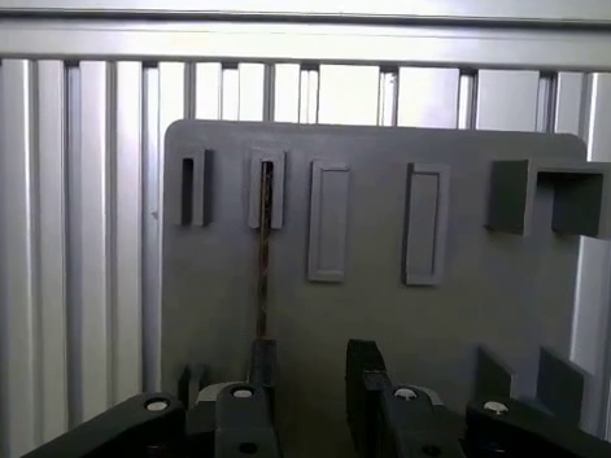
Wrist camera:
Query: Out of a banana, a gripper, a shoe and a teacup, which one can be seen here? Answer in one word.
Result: Gripper
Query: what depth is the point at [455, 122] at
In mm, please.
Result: 258 millimeters.
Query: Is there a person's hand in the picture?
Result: No, no person's hand is visible.
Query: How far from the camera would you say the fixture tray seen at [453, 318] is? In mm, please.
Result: 262 millimeters.
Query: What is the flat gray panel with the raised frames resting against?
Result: A ridged, silvery metal surface
